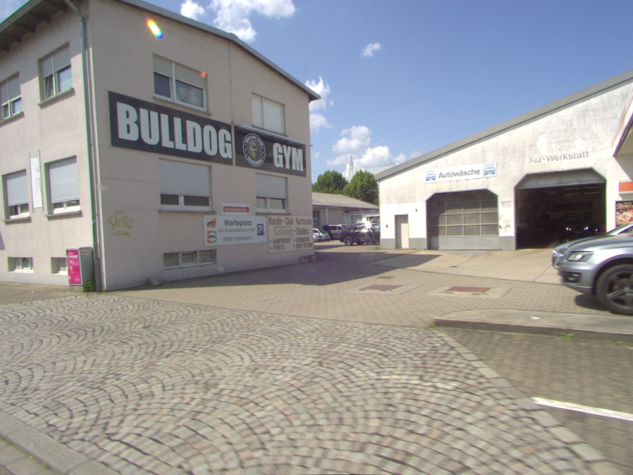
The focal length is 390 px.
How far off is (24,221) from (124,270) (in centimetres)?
512

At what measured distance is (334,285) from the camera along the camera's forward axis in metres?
10.4

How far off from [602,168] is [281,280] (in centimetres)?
1612

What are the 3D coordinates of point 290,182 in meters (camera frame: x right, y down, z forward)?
(-1.11, -2.26, 16.89)

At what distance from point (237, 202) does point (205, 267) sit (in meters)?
2.64

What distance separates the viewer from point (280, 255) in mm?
16276

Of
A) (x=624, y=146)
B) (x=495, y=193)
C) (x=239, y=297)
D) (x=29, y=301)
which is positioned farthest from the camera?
(x=495, y=193)

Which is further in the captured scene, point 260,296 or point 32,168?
point 32,168

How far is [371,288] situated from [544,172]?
14541 mm

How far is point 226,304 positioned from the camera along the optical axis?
8.05m

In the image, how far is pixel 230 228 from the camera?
46.1 ft

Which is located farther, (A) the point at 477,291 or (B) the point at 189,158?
(B) the point at 189,158

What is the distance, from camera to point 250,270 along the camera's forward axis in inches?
580

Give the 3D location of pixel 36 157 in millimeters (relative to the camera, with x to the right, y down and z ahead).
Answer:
(-8663, -2381, 12677)

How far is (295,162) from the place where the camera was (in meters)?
17.2

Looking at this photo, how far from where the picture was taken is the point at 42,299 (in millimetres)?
9740

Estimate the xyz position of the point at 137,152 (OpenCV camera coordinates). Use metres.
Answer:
(-5.04, -2.31, 11.34)

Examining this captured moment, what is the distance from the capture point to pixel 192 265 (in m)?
12.9

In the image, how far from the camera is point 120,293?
32.7 ft

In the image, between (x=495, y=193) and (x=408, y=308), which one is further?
(x=495, y=193)

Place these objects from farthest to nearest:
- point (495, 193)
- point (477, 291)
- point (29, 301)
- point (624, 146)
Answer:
point (495, 193) → point (624, 146) → point (29, 301) → point (477, 291)

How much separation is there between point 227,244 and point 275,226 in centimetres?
264

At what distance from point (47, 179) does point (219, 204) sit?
16.4 feet
